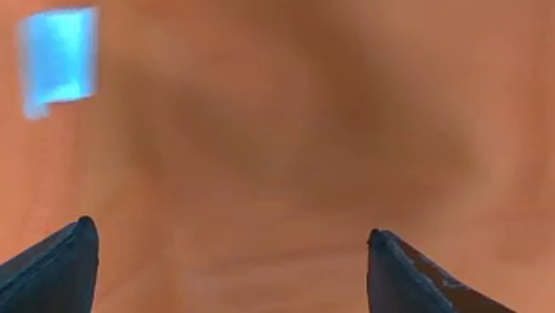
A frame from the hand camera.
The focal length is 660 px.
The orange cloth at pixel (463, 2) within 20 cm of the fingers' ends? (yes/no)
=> Yes
